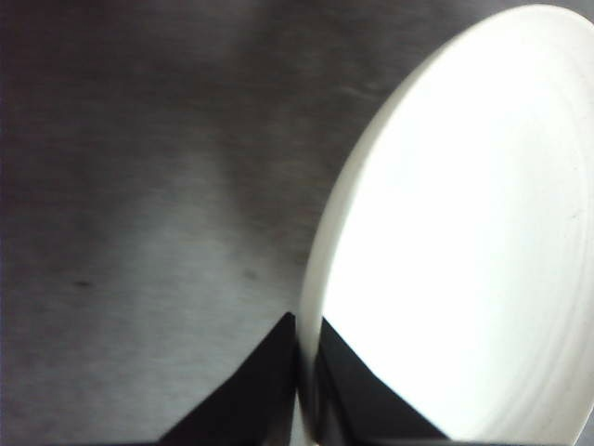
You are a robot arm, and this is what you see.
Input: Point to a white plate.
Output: column 464, row 252
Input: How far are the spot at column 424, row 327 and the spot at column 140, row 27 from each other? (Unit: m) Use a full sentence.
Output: The spot at column 424, row 327 and the spot at column 140, row 27 are 0.165 m apart.
